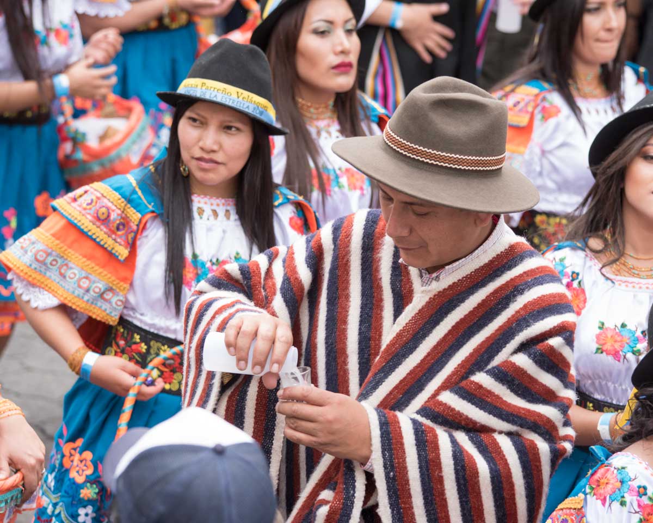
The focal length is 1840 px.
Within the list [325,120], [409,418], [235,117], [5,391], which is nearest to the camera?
[409,418]

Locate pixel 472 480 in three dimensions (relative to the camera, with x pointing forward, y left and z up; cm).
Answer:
(367, -29, -44)

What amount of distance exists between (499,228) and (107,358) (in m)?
1.98

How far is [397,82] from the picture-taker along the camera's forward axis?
930cm

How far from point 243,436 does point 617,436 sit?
2.58m

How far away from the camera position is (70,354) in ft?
18.3

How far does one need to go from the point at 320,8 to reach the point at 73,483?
8.50 ft

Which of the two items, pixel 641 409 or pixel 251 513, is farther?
pixel 641 409

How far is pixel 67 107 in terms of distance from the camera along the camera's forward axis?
27.1 ft

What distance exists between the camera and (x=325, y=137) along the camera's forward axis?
760 centimetres

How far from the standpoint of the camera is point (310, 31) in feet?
24.2

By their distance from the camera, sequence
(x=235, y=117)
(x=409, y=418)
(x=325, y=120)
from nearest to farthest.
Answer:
(x=409, y=418)
(x=235, y=117)
(x=325, y=120)

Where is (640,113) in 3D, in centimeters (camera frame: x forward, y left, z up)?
(589, -100, 47)

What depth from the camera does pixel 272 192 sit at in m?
6.18

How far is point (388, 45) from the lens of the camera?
9.18 meters

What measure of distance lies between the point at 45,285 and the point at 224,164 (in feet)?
2.34

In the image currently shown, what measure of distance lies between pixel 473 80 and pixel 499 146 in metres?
6.02

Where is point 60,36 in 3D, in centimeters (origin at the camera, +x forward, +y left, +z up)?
(807, 117, 99)

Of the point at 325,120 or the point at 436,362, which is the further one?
the point at 325,120

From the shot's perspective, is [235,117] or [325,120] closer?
[235,117]

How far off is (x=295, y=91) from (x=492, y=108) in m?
3.93

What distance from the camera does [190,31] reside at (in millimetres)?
9753

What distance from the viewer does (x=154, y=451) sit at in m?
2.64
